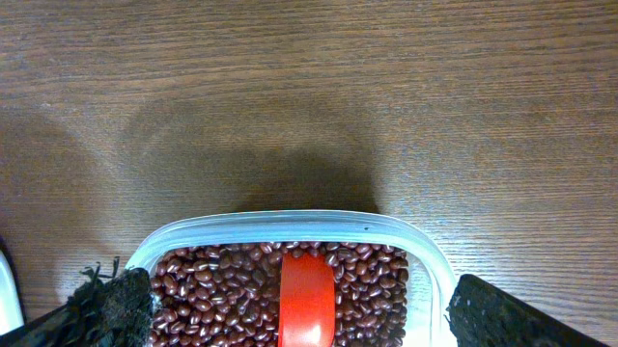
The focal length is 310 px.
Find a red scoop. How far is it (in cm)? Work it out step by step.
Location: (307, 283)
Edge pixels: (280, 300), (335, 302)
Apparent size = sqrt((335 - 280)**2 + (302 - 300)**2) = 55 px
Physical size ~ 2.9 cm
Distance = focal length * physical size / apparent size = 310 * 2.9 / 55 = 16.3 cm
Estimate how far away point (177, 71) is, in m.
0.201
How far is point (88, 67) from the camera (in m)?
0.204
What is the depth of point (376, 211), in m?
0.211
